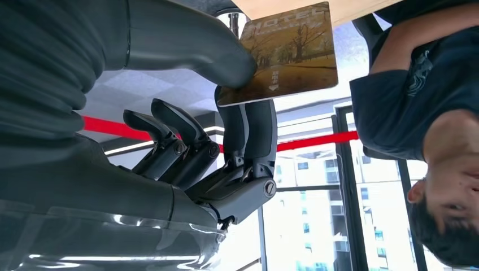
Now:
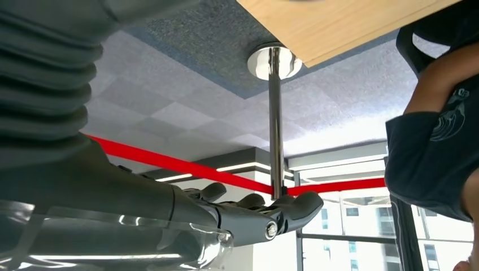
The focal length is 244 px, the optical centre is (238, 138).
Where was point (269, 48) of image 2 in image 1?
[228, 14]
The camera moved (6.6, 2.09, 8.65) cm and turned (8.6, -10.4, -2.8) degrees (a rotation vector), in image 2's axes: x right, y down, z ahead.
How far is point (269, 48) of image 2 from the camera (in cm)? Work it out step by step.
Same point in image 1: (228, 14)
Lens distortion: small
With the camera's turn undone = (228, 14) rotated by (-8.6, 10.4, 2.8) degrees = (277, 57)
Disparity in y = 57 - 48 = 9 px, too small to triangulate
Estimated depth ~ 145.7 cm
